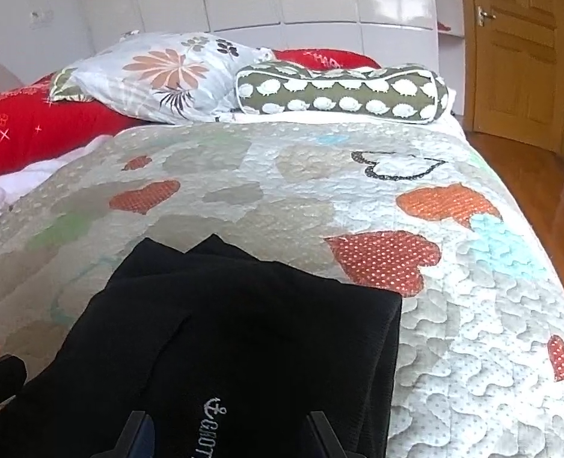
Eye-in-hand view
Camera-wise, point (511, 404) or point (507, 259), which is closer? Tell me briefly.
Point (511, 404) is the nearer one.

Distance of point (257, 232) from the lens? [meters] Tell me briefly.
I'd estimate 0.339 m.

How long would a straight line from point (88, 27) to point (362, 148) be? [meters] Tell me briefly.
They're about 2.419 m apart.

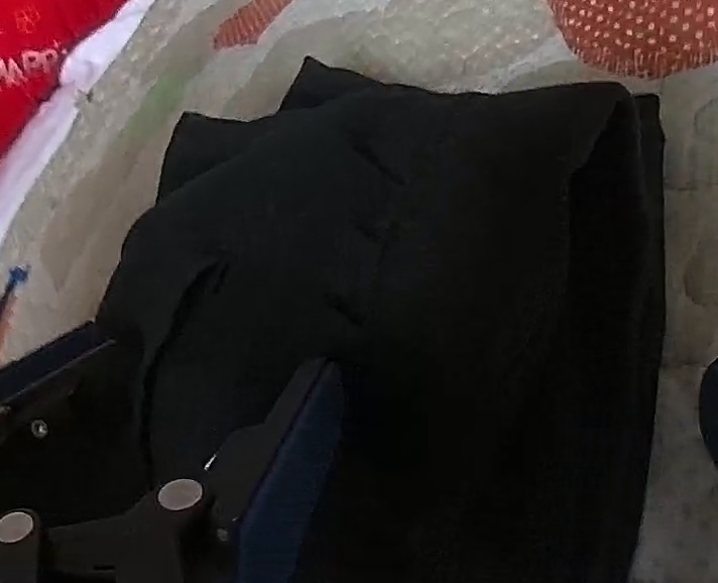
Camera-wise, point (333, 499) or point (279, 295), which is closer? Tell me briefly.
Point (333, 499) is the nearer one.

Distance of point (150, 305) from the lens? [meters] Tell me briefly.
I'd estimate 0.170 m.

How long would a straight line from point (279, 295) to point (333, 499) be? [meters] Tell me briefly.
They're about 0.047 m apart.

